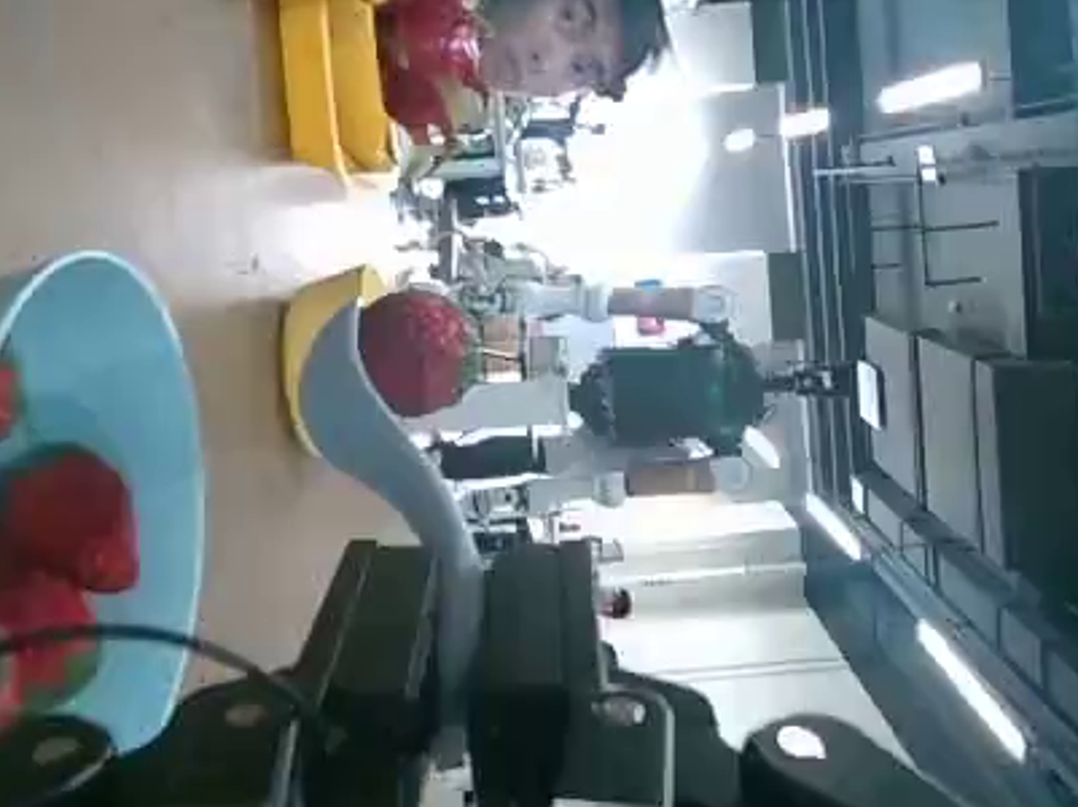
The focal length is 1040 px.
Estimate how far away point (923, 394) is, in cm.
705.0
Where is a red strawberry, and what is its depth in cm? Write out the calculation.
Pixel: (63, 515)
Opposite edges: (10, 480), (137, 548)
Size in pixels = √((137 - 10)² + (548 - 480)²) = 144 px
Real size ≈ 3.4 cm
Depth = focal length × real size / size in pixels = 1040 × 3.4 / 144 = 24.6 cm
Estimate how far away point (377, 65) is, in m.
0.69
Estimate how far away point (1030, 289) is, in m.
5.90
